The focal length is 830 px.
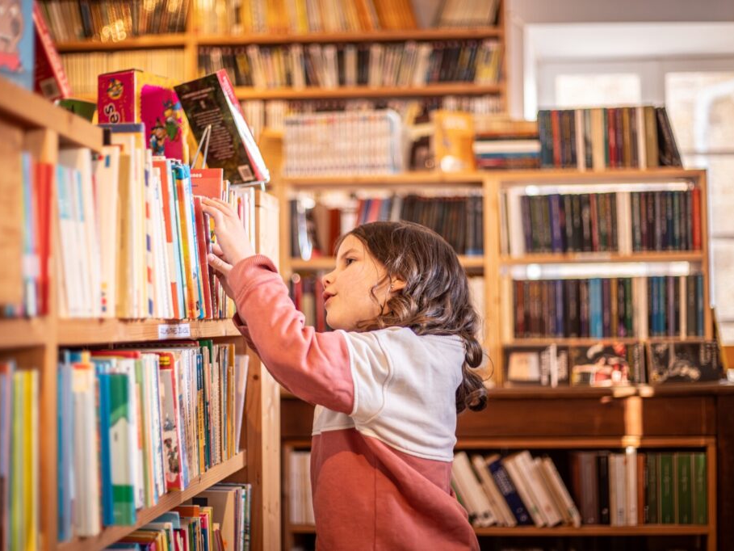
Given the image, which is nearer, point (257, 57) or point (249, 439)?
point (249, 439)

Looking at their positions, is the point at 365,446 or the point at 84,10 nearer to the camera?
the point at 365,446

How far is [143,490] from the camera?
1073mm

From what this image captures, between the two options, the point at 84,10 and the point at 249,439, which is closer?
the point at 249,439

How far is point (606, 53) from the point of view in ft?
13.2

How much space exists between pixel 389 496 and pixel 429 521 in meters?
0.09

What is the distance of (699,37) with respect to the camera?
12.7ft

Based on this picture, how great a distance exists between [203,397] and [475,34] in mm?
2762

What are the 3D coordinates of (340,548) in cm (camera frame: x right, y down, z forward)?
(-4, 44, 134)

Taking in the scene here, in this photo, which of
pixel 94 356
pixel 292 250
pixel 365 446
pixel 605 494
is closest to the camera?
pixel 94 356

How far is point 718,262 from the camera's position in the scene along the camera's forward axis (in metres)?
3.88

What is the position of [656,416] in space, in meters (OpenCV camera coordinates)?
(0.91, 0.44, 2.61)

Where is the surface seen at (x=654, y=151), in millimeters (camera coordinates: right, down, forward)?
(1053, -454, 3049)

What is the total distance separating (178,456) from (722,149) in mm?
3458

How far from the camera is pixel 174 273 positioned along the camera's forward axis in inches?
48.4

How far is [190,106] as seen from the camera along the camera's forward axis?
1444mm

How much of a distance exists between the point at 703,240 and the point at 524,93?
3.82ft

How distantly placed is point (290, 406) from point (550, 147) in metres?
1.33

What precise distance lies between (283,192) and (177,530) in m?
1.85

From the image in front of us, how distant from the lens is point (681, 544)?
291 cm

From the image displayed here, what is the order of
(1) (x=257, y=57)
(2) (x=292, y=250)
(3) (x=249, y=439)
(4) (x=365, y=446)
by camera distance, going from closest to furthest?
1. (4) (x=365, y=446)
2. (3) (x=249, y=439)
3. (2) (x=292, y=250)
4. (1) (x=257, y=57)

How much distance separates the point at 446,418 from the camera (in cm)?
141

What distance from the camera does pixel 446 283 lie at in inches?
58.9
